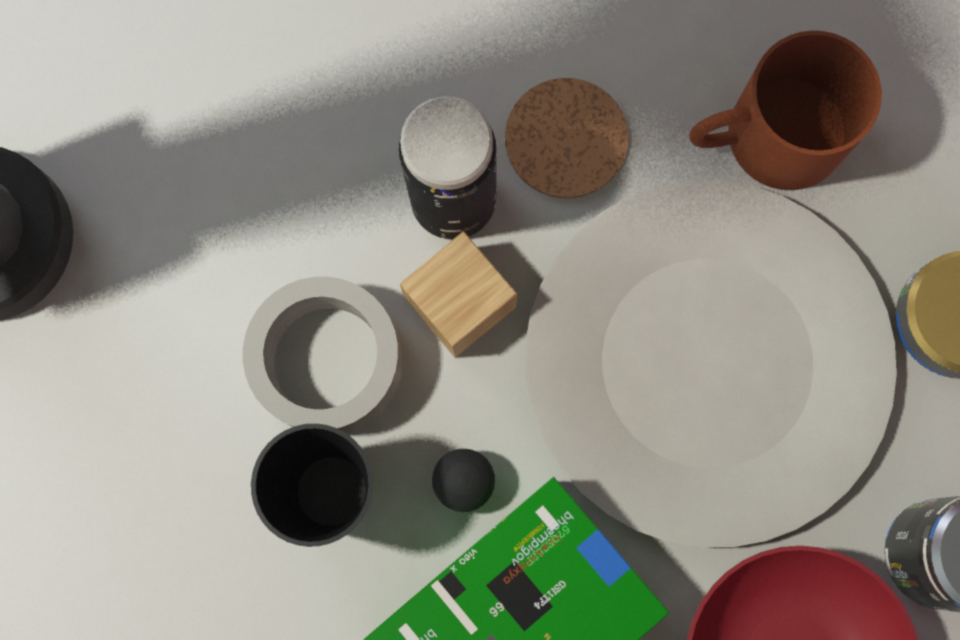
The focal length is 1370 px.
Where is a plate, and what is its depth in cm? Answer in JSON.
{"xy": [710, 363], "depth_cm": 95.2}
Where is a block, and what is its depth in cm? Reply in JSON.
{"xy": [459, 294], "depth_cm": 90.9}
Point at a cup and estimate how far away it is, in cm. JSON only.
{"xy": [311, 485], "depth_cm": 94.1}
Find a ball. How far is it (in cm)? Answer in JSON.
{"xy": [463, 480], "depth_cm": 90.2}
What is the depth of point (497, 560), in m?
0.872
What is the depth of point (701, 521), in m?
0.925
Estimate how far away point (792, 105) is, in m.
0.982
